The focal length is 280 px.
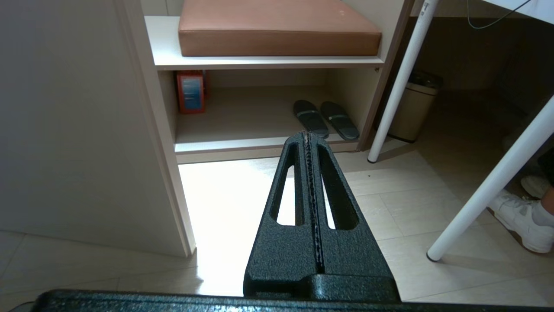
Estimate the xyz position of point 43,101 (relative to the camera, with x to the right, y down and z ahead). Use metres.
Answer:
(-0.428, -0.106, 0.512)

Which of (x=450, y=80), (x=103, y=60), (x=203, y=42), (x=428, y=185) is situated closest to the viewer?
(x=103, y=60)

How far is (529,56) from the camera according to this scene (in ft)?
5.426

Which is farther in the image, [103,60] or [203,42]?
[203,42]

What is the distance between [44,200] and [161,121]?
0.462 meters

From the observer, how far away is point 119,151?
0.575m

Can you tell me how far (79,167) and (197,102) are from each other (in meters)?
0.678

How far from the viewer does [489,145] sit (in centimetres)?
137.6

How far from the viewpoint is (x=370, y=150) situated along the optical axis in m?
1.301

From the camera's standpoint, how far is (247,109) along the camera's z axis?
1.321m

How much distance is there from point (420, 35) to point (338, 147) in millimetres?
535

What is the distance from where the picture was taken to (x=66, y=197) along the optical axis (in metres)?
0.709

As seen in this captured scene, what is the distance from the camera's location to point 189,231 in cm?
79.6

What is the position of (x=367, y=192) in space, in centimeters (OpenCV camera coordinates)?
(35.5, 13.2, 111.3)

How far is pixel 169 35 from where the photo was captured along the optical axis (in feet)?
3.371

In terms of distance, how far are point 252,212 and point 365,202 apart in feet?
1.410

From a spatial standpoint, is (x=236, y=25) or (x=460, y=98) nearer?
(x=236, y=25)

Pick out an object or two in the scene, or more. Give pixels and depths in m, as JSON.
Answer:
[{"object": "brown seat cushion", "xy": [277, 26], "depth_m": 0.921}]
